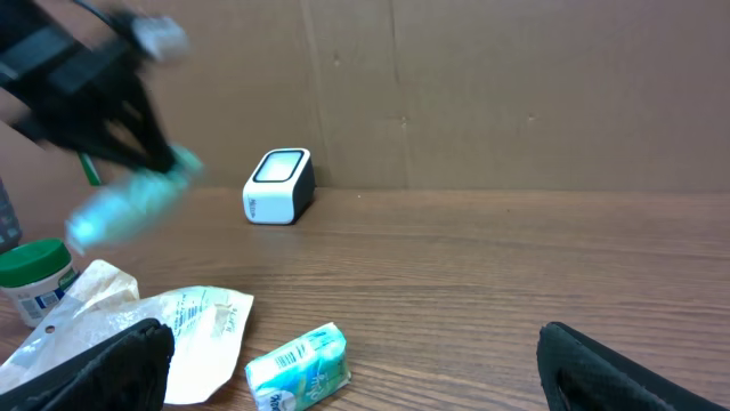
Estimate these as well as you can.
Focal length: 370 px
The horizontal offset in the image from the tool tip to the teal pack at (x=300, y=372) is 4.5 cm left.
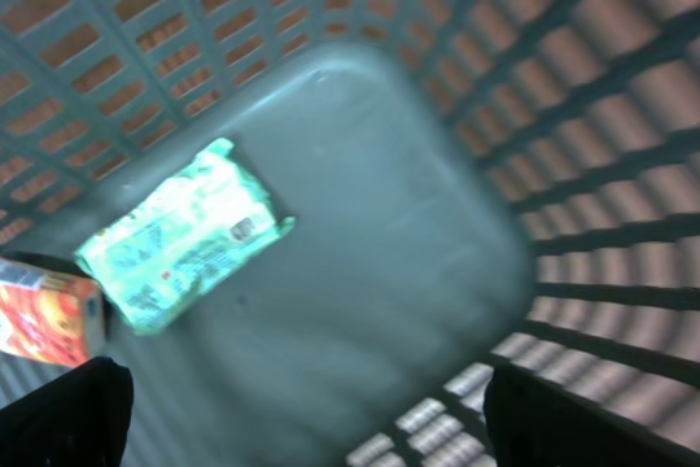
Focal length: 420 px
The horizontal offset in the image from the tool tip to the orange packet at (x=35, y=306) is 15.6 cm left.
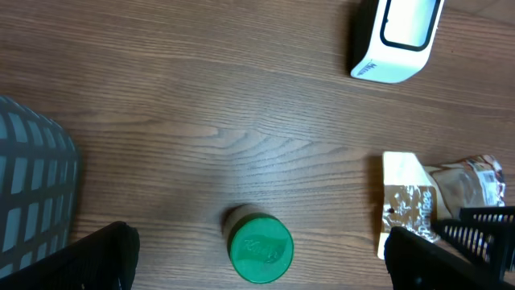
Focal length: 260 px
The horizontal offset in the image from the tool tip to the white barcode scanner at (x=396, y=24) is 17.3 cm right.
